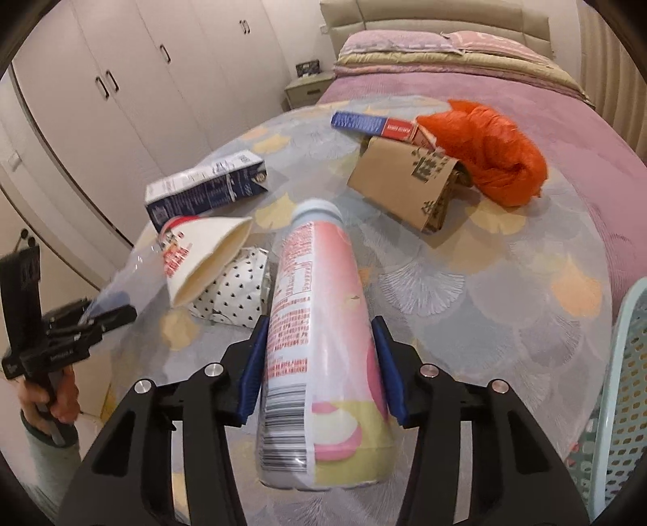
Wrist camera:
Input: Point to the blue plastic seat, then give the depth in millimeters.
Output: blue plastic seat not visible
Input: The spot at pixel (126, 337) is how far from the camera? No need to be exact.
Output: about 213 mm
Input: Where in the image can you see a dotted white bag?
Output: (235, 295)
